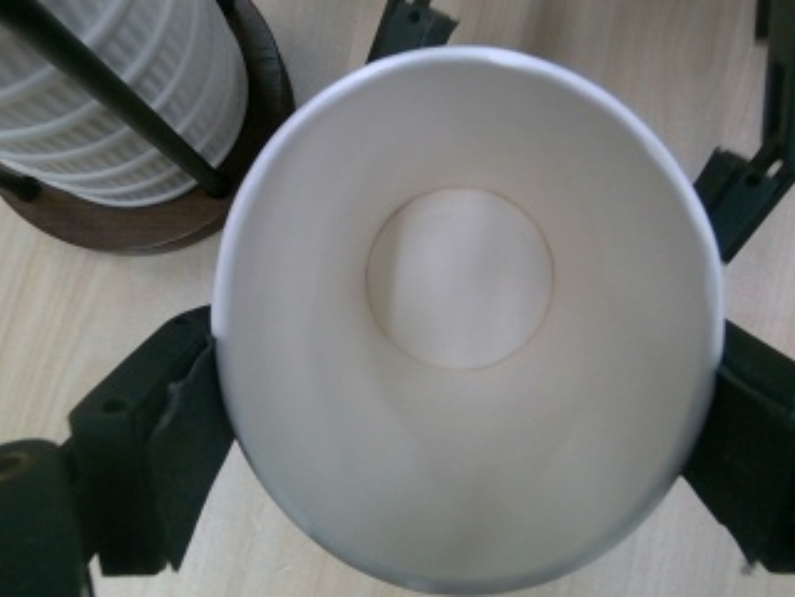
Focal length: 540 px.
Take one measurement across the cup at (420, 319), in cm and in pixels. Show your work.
Physical size: about 7.4 cm
Edge pixels: (214, 319), (721, 319)
Apparent size = 721 - 214 = 507 px
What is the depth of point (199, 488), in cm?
7.8
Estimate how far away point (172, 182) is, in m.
0.17
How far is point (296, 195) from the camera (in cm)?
8.9
